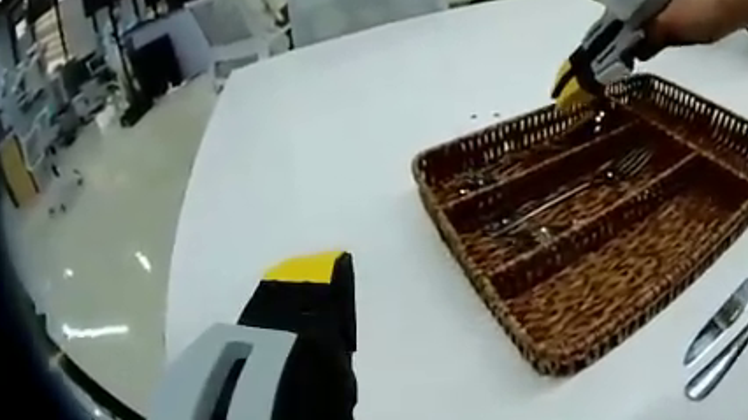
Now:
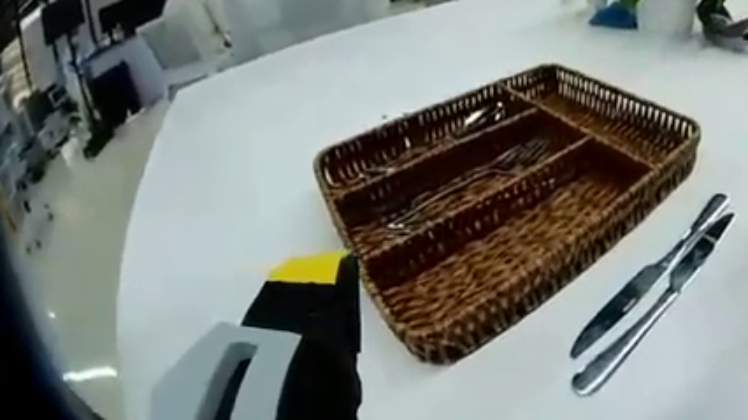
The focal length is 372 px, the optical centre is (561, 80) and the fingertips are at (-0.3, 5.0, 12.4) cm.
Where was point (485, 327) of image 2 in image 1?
[611, 341]
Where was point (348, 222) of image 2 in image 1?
[458, 229]
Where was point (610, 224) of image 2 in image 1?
[722, 239]
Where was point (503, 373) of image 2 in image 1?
[622, 383]
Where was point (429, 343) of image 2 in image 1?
[552, 356]
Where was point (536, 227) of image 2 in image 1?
[646, 240]
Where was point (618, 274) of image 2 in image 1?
[722, 287]
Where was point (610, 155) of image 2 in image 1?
[716, 171]
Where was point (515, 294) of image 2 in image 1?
[632, 307]
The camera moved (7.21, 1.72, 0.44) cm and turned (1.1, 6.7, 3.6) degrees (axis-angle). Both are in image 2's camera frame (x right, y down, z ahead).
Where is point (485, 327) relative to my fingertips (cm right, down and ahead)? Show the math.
Match in image 1: (611, 341)
Lens distortion: too large to triangulate
Estimated depth ≈ 20.3 cm
Right of the camera ≈ -5.1 cm
Down from the camera ≈ 16.3 cm
From the fingertips = (right, down, depth) - fingertips = (-5.1, 16.3, 20.3) - (-0.3, 5.0, 12.4) = (-4.8, 11.3, 7.9) cm
Between the fingers? no
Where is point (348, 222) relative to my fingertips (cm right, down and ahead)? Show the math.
Match in image 1: (458, 229)
Lens distortion: too large to triangulate
Estimated depth ≈ 28.6 cm
Right of the camera ≈ -19.8 cm
Down from the camera ≈ 13.1 cm
From the fingertips = (right, down, depth) - fingertips = (-19.8, 13.1, 28.6) - (-0.3, 5.0, 12.4) = (-19.5, 8.1, 16.2) cm
Between the fingers? no
